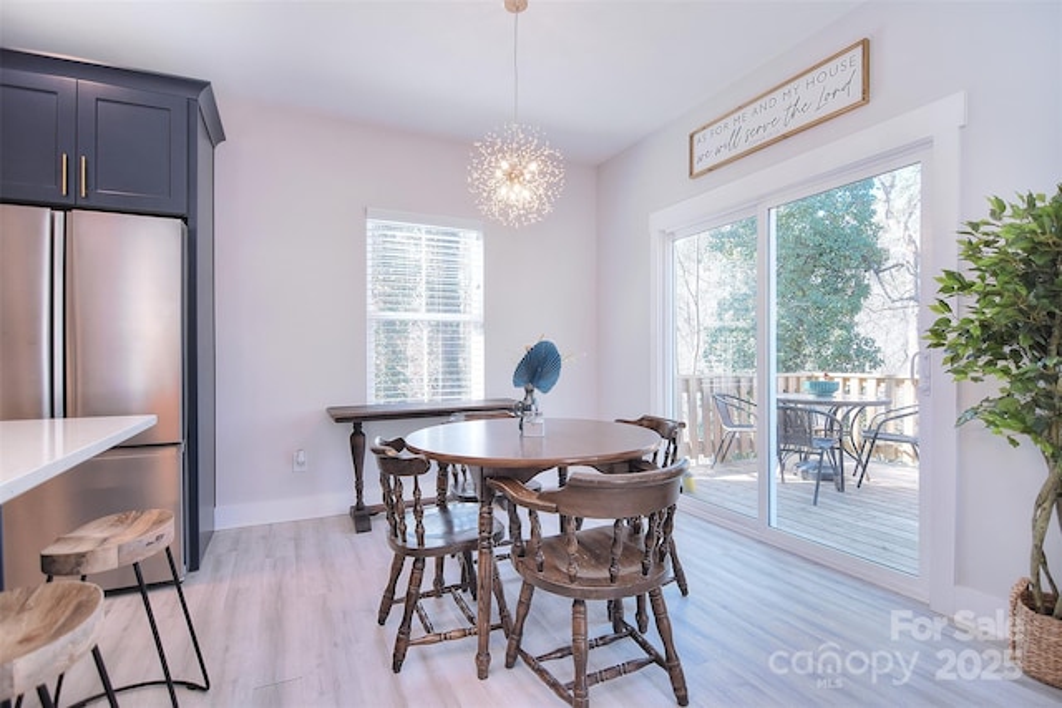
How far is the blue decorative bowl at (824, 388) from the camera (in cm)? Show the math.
Endpoints: (805, 386), (839, 386)
True size ≈ 19.7 cm
Apparent size = 839 - 805 = 34 px
Focal length ≈ 520 px
Distance = focal length * true size / apparent size = 520 * 19.7 / 34 = 301.3 cm
